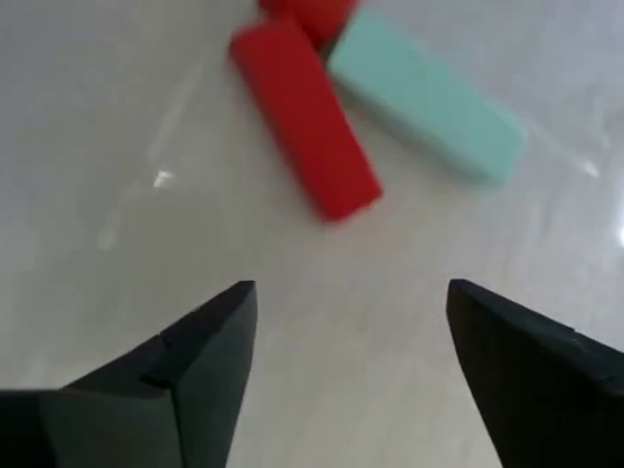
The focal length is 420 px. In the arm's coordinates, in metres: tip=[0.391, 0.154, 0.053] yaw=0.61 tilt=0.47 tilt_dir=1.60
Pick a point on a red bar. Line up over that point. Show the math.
Red bar: pixel (271, 50)
Going straight down, the gripper lands at: (311, 284)
Error right in the image ≈ -0.019 m
Error up in the image ≈ 0.081 m
Image right, in the arm's axes = (cos(yaw), sin(yaw)) = (cos(0.61), sin(0.61)) = (0.820, 0.573)
Image up, in the arm's axes = (-sin(yaw), cos(yaw)) = (-0.573, 0.820)
Move = error right · image right + error up · image up = -0.019 · (0.820, 0.573) + 0.081 · (-0.573, 0.820) = (-0.062, 0.056) m
Target = tip + move = (0.391, 0.154) + (-0.062, 0.056) = (0.329, 0.210) m
Length of the move = √((-0.062)² + 0.056²) = 0.084 m
Already lined up (within 0.02 m)? 0.084 ≥ 0.02, so no
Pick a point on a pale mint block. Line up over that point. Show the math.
Pale mint block: pixel (404, 83)
Going straight down, the gripper lands at: (311, 284)
Error right in the image ≈ 0.032 m
Error up in the image ≈ 0.075 m
Image right, in the arm's axes = (cos(yaw), sin(yaw)) = (cos(0.61), sin(0.61)) = (0.820, 0.573)
Image up, in the arm's axes = (-sin(yaw), cos(yaw)) = (-0.573, 0.820)
Move = error right · image right + error up · image up = 0.032 · (0.820, 0.573) + 0.075 · (-0.573, 0.820) = (-0.017, 0.080) m
Target = tip + move = (0.391, 0.154) + (-0.017, 0.080) = (0.374, 0.234) m
Length of the move = √((-0.017)² + 0.080²) = 0.082 m
Already lined up (within 0.02 m)? 0.082 ≥ 0.02, so no
